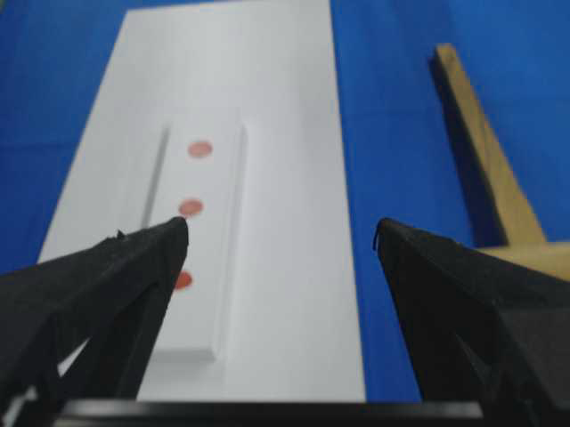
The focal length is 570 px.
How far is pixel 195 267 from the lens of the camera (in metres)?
0.36

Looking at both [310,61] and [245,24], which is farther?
[245,24]

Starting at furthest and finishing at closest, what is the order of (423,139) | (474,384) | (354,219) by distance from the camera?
(423,139) > (354,219) > (474,384)

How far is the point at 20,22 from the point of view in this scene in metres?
0.65

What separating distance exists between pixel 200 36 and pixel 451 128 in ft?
0.90

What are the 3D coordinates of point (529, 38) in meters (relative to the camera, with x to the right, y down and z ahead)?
(0.237, -0.161, 0.526)

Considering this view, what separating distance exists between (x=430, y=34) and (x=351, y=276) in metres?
0.30

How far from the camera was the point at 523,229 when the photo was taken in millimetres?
363

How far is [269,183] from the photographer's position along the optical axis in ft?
1.41

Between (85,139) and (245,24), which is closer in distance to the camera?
(85,139)

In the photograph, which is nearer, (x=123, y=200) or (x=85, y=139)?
(x=123, y=200)

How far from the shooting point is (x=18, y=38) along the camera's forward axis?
62.3 cm

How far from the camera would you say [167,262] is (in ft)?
0.49

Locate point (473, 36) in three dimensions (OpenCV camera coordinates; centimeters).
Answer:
(18.9, -16.7, 53.8)

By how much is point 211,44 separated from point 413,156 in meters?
0.25

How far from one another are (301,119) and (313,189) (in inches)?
3.22

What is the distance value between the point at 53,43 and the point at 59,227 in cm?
27.7

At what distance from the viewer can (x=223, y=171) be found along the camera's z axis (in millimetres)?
418

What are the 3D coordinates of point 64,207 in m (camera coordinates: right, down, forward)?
(-0.162, -0.003, 0.438)

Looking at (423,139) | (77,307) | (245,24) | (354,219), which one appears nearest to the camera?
(77,307)

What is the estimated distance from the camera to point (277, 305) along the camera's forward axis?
359 mm

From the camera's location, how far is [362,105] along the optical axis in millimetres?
487

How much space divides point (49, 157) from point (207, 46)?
19.1cm
